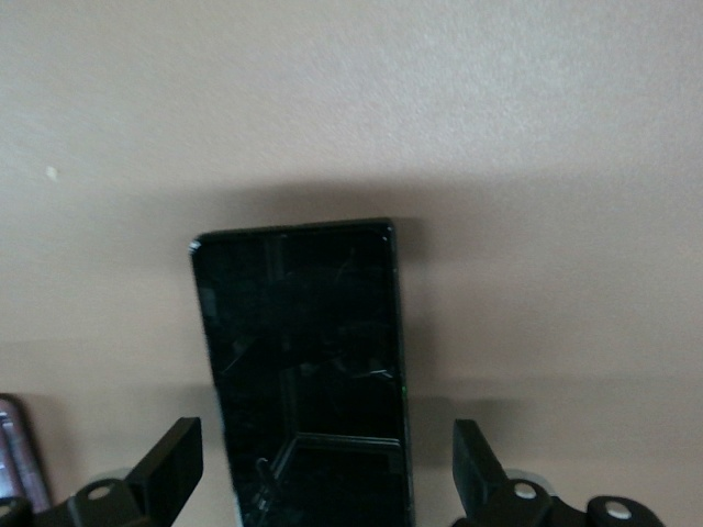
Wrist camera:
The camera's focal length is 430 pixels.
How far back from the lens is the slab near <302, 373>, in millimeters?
137 millimeters
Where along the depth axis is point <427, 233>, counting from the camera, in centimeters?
14.5 centimeters
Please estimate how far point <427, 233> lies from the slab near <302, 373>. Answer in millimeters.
62 millimeters
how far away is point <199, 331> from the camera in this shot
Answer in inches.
6.5 inches
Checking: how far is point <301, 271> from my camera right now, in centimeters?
12.9 centimeters
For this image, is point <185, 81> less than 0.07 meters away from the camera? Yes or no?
No
